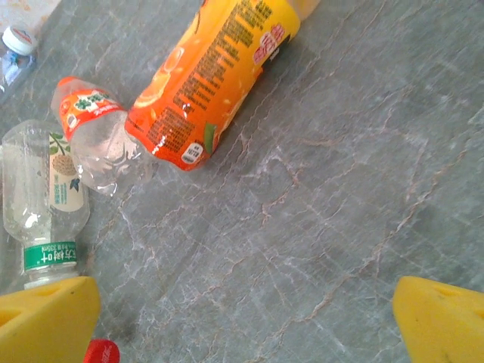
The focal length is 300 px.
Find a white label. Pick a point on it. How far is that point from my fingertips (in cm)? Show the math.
Where the fingertips would meet: at (246, 290), depth ≈ 9.3 cm
White label: at (193, 151), depth ≈ 19.3 cm
Forward = object depth - fingertip depth = 19.3 - 9.3 = 10.0 cm
Right of the fingertips ≈ -3.4 cm
Down from the fingertips ≈ -5.3 cm
Distance = sqrt(forward^2 + right^2 + down^2) = sqrt(10.0^2 + (-3.4)^2 + (-5.3)^2) = 11.8 cm
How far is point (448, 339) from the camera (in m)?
0.070
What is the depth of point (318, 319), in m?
0.178
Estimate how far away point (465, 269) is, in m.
0.147
